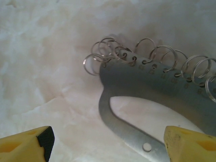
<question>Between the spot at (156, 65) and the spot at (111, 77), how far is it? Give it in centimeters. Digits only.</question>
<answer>4.6</answer>
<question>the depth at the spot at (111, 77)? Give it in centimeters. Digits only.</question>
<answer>13.8</answer>
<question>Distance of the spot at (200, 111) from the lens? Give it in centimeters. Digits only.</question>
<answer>10.7</answer>
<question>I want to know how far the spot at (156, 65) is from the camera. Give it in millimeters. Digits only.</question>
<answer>121</answer>
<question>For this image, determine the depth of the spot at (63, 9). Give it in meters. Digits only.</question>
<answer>0.170</answer>
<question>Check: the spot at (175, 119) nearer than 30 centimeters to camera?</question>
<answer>Yes</answer>
